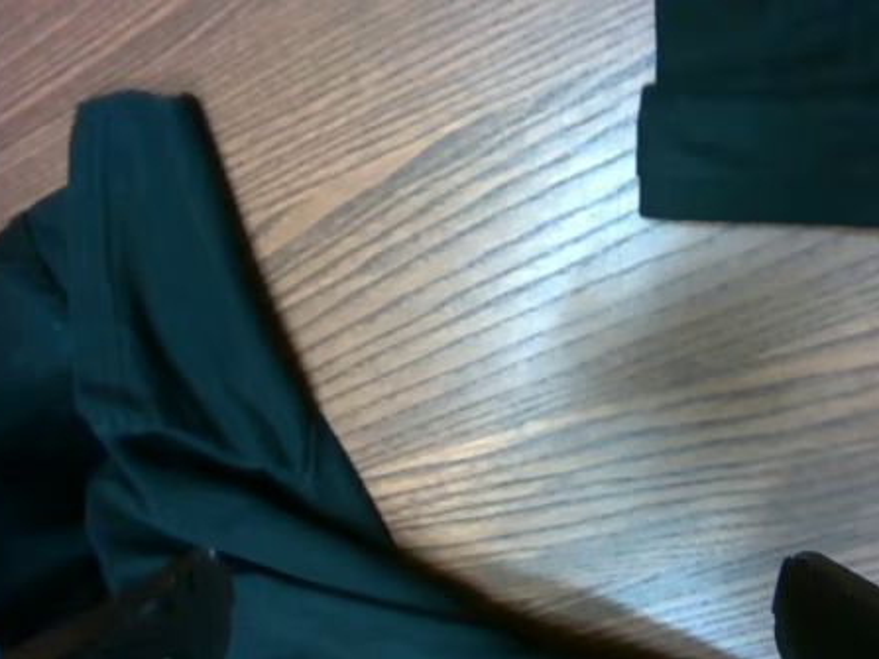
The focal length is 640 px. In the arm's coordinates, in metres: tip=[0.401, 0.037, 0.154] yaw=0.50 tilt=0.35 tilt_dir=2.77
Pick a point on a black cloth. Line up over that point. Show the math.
Black cloth: at (846, 111)
Spot straight below the gripper: (598, 375)
Error right in the picture: about 0.079 m
Error up in the picture: about 0.093 m
Picture right, in the arm's axes = (cos(yaw), sin(yaw)) = (cos(0.50), sin(0.50)) = (0.878, 0.479)
Picture up, in the arm's axes = (-sin(yaw), cos(yaw)) = (-0.479, 0.878)
Move = error right * picture right + error up * picture up = 0.079 * (0.878, 0.479) + 0.093 * (-0.479, 0.878) = (0.025, 0.119) m
New position = tip + move = (0.401, 0.037) + (0.025, 0.119) = (0.426, 0.156) m
Length of the move = sqrt(0.025^2 + 0.119^2) = 0.122 m
Lined up before the move (within 0.02 m)? 0.122 >= 0.02, so no
